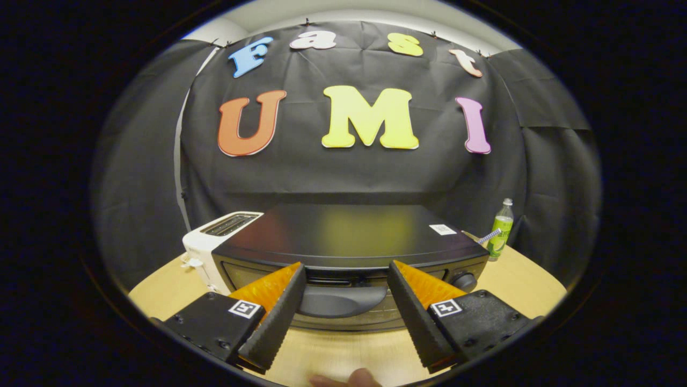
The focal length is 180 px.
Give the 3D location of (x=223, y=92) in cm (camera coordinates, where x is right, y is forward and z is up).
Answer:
(-58.5, 49.8, 58.6)

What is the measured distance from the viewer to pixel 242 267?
150 mm

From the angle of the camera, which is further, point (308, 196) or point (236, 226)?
point (308, 196)

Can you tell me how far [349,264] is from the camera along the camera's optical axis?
15.2 centimetres

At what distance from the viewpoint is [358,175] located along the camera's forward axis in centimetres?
56.8

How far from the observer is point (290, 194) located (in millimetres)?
565

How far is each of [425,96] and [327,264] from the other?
2.495ft

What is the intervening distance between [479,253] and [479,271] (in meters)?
0.032

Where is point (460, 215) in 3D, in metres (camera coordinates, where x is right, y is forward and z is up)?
(0.463, 0.613, -0.070)

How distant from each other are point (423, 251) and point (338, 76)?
2.432 ft

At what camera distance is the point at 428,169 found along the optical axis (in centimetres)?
56.8

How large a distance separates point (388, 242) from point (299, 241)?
0.340ft

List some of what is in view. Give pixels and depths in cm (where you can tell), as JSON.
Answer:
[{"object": "green plastic bottle", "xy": [502, 228]}, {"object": "black toaster oven", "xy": [349, 252], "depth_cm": 17.3}, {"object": "white pop-up toaster", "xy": [212, 242], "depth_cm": 21.9}, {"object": "light wooden table", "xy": [531, 290]}, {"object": "small white sticker", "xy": [443, 229], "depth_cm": 21.9}, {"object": "round control knob", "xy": [465, 281], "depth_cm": 14.3}]

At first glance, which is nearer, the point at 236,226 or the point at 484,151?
the point at 236,226

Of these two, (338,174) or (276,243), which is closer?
(276,243)

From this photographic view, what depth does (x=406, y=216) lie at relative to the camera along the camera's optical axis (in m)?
0.278

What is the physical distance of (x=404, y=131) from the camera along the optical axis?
1.834 feet

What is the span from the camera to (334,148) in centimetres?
56.0
